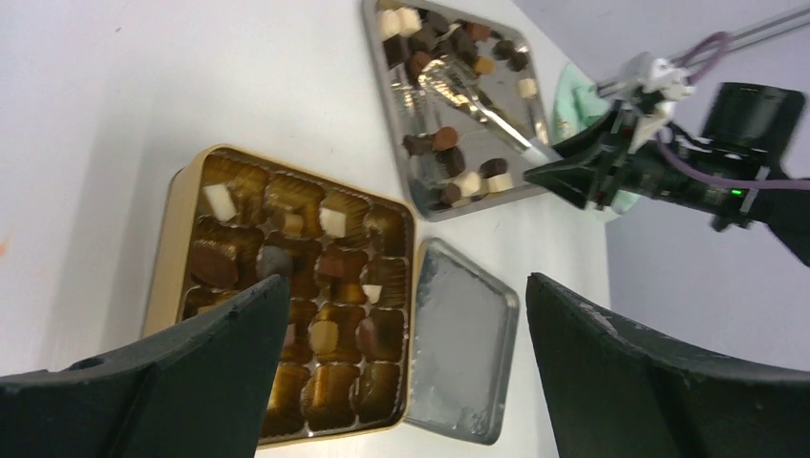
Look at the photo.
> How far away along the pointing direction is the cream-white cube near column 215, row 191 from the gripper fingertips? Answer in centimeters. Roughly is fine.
11 centimeters in the pointing direction.
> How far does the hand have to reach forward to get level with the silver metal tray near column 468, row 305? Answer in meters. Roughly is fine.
0.15 meters in the pointing direction.
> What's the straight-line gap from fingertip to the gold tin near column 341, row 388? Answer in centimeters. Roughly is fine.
approx 19 centimeters
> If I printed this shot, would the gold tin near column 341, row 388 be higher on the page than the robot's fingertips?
No.
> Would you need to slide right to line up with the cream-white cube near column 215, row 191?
No
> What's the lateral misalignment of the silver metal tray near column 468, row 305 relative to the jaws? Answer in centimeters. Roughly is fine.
Around 7 centimeters right.
